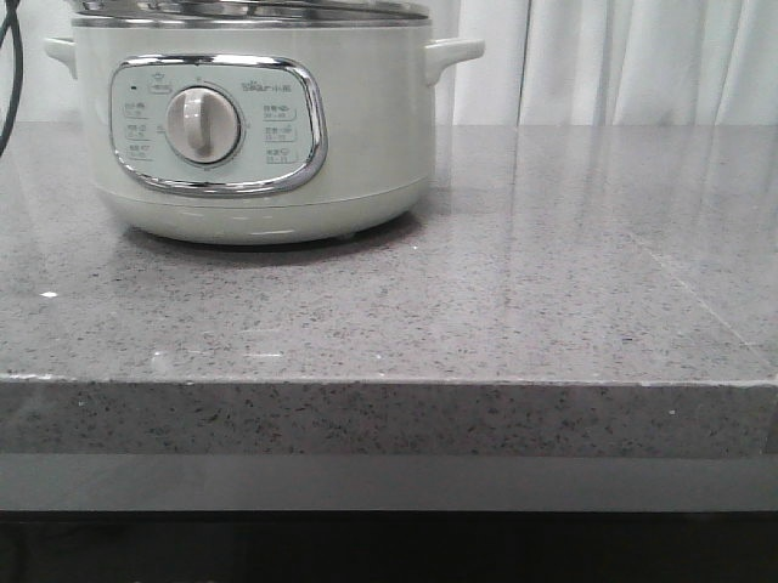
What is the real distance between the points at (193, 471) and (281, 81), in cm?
20.5
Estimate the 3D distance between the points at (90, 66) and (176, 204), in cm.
9.9
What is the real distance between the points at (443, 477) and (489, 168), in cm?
62.6
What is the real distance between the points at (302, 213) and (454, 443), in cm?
16.2
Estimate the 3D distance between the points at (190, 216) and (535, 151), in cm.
60.7
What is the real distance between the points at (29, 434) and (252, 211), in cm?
15.6
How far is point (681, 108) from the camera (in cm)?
82.6
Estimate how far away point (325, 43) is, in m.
0.324
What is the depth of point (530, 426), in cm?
25.9
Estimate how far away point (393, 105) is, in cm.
36.1
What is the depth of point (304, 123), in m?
0.324
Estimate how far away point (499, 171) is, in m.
0.850
